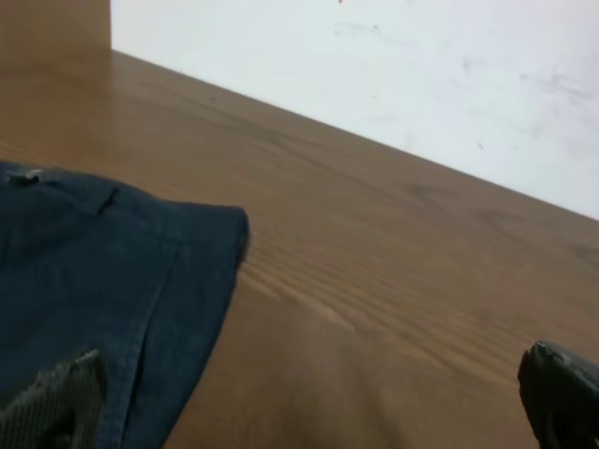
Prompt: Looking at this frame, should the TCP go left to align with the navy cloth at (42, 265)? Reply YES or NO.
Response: YES

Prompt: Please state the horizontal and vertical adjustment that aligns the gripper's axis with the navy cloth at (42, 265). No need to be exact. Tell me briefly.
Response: Shift 18 cm left and 9 cm down.

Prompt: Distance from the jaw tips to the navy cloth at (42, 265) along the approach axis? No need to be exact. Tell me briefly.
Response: I'd say 18 cm.

